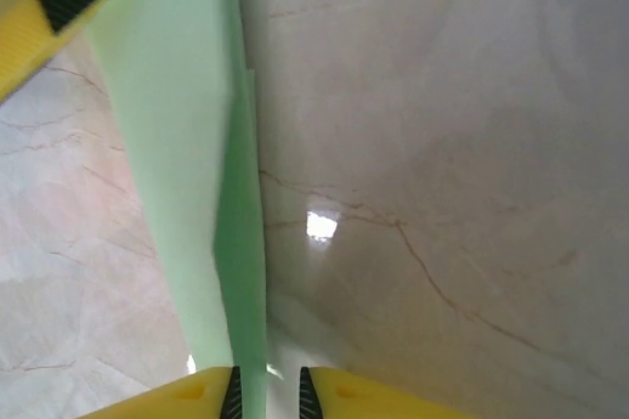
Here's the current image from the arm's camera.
Operator: Quick sanity check: is the paper @ 196,136 closer than 0.1 metres to the end effector tips?
Robot: Yes
